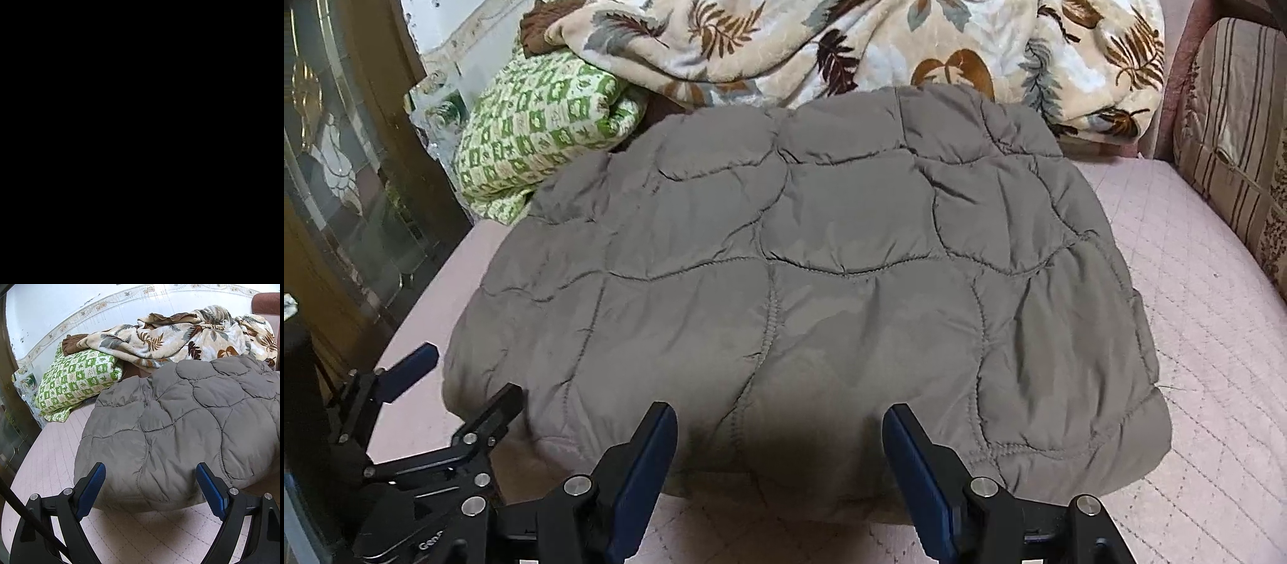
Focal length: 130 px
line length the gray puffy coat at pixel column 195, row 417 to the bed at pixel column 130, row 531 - 7.5 inches
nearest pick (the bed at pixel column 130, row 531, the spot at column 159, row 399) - the bed at pixel column 130, row 531
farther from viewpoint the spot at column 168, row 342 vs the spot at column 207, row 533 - the spot at column 168, row 342
